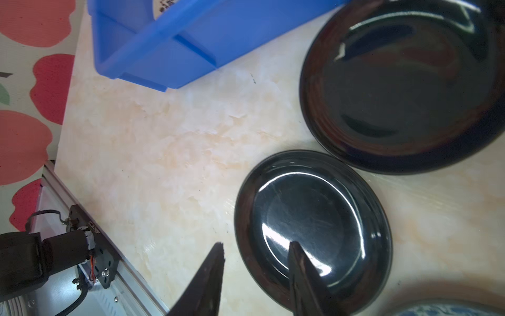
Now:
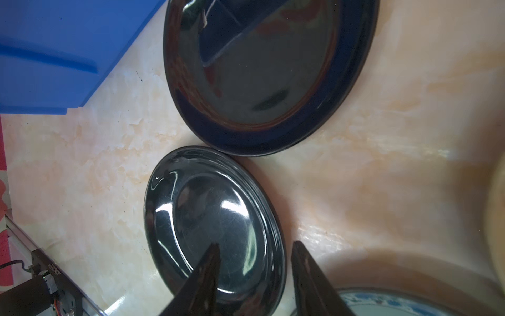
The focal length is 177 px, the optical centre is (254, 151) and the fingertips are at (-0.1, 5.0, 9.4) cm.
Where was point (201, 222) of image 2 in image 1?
[292, 217]
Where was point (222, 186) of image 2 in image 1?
[327, 190]
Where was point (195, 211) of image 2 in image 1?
[290, 205]
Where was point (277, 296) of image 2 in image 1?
[373, 295]
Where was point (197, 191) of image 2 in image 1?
[300, 190]
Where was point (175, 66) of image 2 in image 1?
[309, 81]
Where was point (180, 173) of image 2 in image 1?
[288, 171]
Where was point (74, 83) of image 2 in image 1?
[186, 67]
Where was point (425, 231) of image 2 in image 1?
out of view
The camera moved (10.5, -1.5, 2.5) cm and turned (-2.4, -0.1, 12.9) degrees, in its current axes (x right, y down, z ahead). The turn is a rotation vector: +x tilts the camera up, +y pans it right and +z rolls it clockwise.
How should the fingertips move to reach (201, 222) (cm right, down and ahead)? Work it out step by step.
In image 1: (292, 217)
Lens distortion: small
With the camera's turn undone = (292, 217) rotated by (2.4, 0.1, -12.9) degrees = (305, 199)
Parallax in x = 305 - 201 = 104 px
Pixels from centre = 305 - 254 = 51 px
Depth = (focal length * move right - pixels from centre * move ahead) / parallax = (177 * 10.5 - 51 * 2.5) / 104 = (1858.5 - 127.5) / 104 = 1731 / 104 = 16.6 cm
Right of the camera: about -5.1 cm
Down from the camera: about 6.3 cm
Offset = (right, down, depth) - fingertips = (-5.1, 6.3, 16.6) - (-0.1, 5.0, 9.4) = (-5.0, 1.3, 7.2) cm
Is that point where the fingertips would close? no
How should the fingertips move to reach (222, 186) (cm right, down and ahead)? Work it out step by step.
In image 1: (327, 190)
Lens distortion: small
With the camera's turn undone = (327, 190) rotated by (2.4, 0.1, -12.9) degrees = (333, 165)
Parallax in x = 333 - 222 = 111 px
Pixels from centre = 333 - 254 = 79 px
Depth = (focal length * move right - pixels from centre * move ahead) / parallax = (177 * 10.5 - 79 * 2.5) / 111 = (1858.5 - 197.5) / 111 = 1661 / 111 = 15.0 cm
Right of the camera: about -2.8 cm
Down from the camera: about 2.8 cm
Offset = (right, down, depth) - fingertips = (-2.8, 2.8, 15.0) - (-0.1, 5.0, 9.4) = (-2.7, -2.2, 5.6) cm
Is that point where the fingertips would close? no
